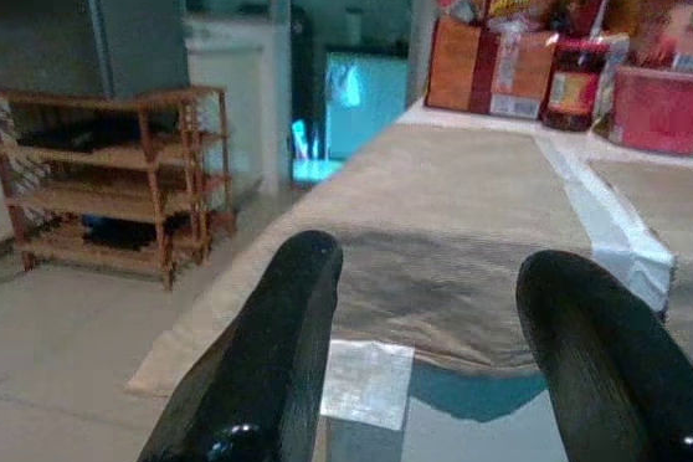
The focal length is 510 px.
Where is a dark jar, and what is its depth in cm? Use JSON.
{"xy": [571, 81], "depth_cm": 60.7}
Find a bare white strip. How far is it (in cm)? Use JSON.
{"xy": [601, 212], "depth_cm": 33.9}
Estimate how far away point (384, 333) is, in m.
0.321
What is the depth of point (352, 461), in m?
0.411
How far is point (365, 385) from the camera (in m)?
0.325
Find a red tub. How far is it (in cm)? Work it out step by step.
Position in the image: (670, 106)
Opposite edges: (671, 154), (678, 72)
Size in the image = sqrt((678 - 671)**2 + (154 - 72)**2) = 82 px
True size ~ 8.3 cm
Depth = focal length * true size / size in the image = 510 * 8.3 / 82 = 51.6 cm
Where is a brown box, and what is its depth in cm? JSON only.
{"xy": [489, 63], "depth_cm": 66.4}
